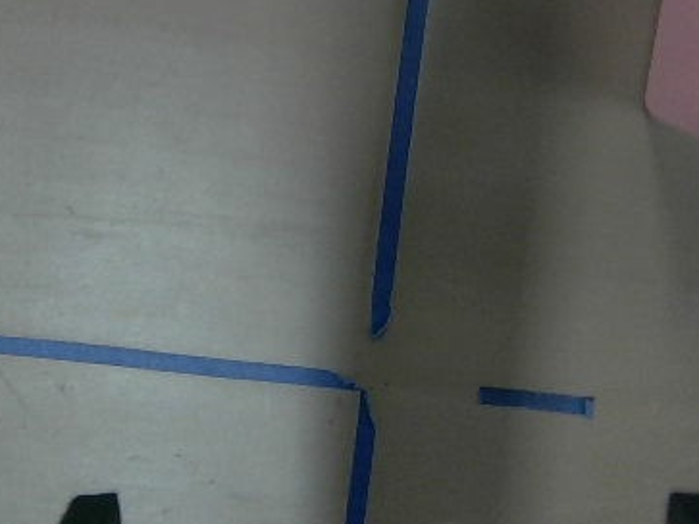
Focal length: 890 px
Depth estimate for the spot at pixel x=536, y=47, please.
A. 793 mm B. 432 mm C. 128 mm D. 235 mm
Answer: B. 432 mm
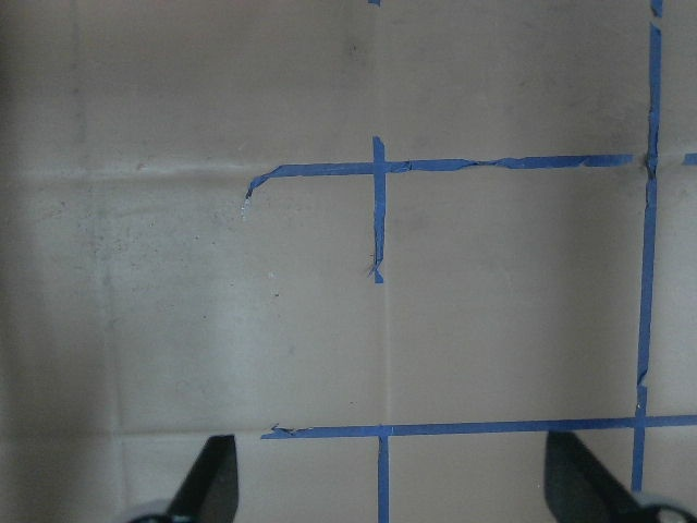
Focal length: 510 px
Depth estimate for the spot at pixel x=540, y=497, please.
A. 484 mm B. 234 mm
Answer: A. 484 mm
